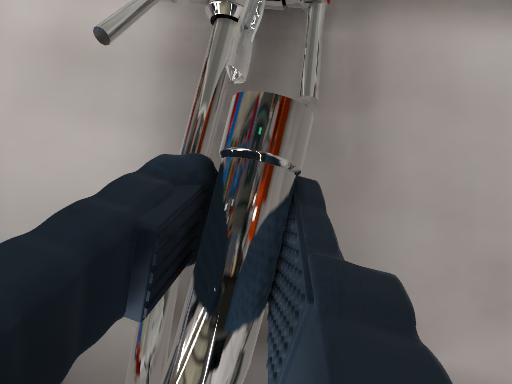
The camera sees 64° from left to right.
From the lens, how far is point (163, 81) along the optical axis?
39.0 cm

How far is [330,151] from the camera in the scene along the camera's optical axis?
0.339m

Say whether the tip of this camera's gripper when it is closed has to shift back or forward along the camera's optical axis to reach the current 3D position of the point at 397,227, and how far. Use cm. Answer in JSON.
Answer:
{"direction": "forward", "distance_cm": 17.1}

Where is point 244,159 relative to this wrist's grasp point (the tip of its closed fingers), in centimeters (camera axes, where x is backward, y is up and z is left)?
(3.2, 1.7, 1.1)

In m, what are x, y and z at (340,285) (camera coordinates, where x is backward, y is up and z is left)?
(-0.079, -0.018, -0.016)

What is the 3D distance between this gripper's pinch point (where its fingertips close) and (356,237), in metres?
0.193

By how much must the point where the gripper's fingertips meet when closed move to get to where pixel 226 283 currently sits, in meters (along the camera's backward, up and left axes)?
(0.037, -0.016, 0.015)

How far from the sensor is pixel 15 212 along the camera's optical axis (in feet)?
1.320

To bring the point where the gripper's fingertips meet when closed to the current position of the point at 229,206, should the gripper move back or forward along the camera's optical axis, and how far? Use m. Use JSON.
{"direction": "back", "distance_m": 0.033}

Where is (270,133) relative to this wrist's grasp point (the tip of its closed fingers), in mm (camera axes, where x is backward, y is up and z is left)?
(33, 24, 4)

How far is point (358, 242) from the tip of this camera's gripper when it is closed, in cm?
19.3

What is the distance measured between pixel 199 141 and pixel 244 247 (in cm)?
20.1

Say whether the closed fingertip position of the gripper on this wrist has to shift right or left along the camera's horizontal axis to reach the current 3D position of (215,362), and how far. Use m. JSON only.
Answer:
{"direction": "left", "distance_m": 0.018}

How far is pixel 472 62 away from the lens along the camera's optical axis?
325mm

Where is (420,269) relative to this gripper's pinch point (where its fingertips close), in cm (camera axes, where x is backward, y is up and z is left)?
(-16.2, -5.0, -11.5)

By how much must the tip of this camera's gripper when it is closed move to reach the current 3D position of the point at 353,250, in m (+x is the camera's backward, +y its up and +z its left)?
(-0.176, -0.037, -0.068)

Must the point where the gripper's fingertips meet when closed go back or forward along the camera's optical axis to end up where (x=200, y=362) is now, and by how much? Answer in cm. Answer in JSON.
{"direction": "back", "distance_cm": 3.7}

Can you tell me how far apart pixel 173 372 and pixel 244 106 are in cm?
7.6

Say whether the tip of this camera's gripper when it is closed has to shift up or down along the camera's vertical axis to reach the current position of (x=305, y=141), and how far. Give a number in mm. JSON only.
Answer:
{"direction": "up", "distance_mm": 23}
